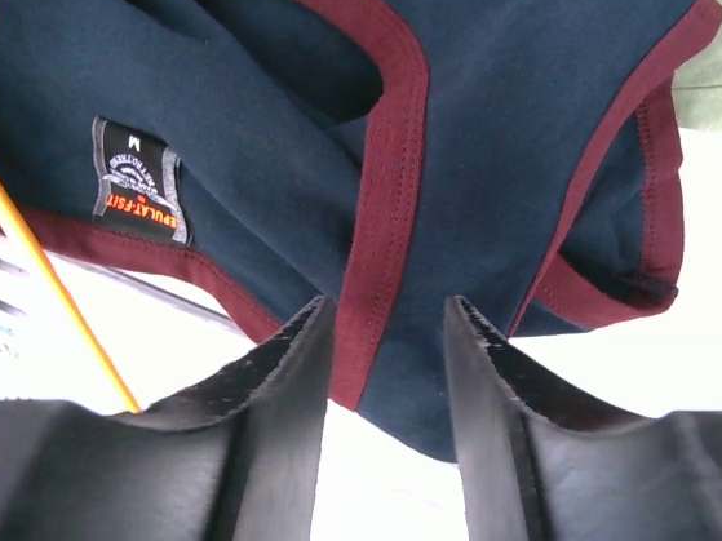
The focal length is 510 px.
Side of the small woven label at (141, 180) with respect to the end effector: left or right?
Answer:
Left.
Distance of the small woven label at (141, 180) from the lens? Spell it out.
Answer:
Nineteen centimetres.
